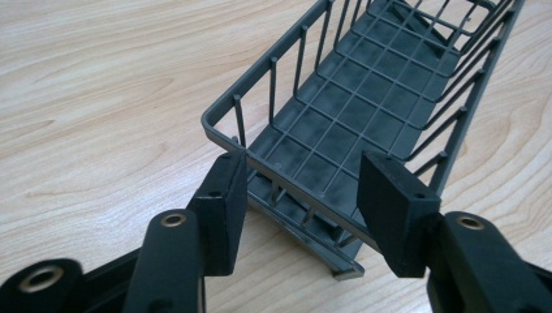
Query: What is the range offset of the spot at pixel (130, 48) behind the spot at pixel (67, 294) (inches)? Reply in plain English.
Result: That's about 8.3 inches.
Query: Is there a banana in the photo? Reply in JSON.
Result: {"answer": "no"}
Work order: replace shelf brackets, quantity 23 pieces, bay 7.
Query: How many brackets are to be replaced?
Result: The work order calls for 23 brackets to be replaced.
Query: What distance separates the spot at pixel (160, 89) from the camera (inches)? Reply in plain English.
Result: 9.6 inches.
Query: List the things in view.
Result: Wire basket, gripper fingers, wood-grain surface
Query: between the basket at (365, 85) and the spot at pixel (423, 194) which is further from camera
Reply in plain English.
Result: The basket at (365, 85) is deeper.
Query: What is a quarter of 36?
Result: A quarter of 36 is 9.
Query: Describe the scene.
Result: A dark grey wire basket sits on a light wood-grain surface. Two black gripper fingers reach in from the bottom of the photo, on either side of the basket's near end. The basket looks empty.
